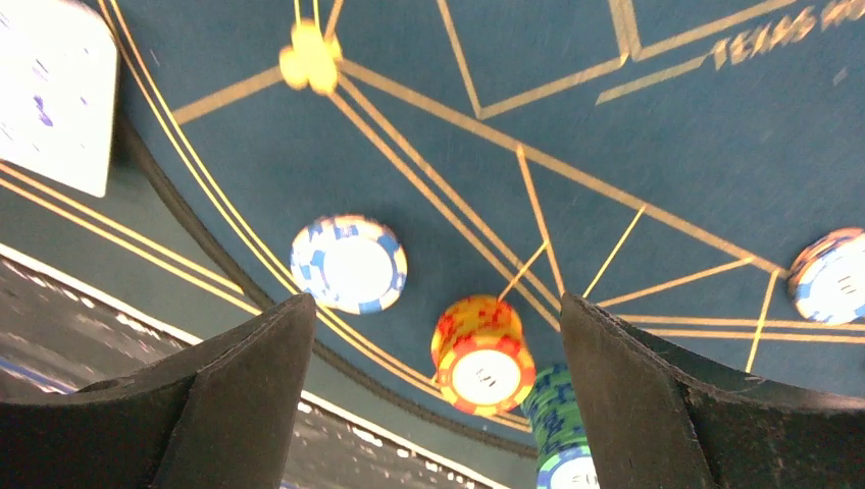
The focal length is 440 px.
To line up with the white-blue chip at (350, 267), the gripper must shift left.
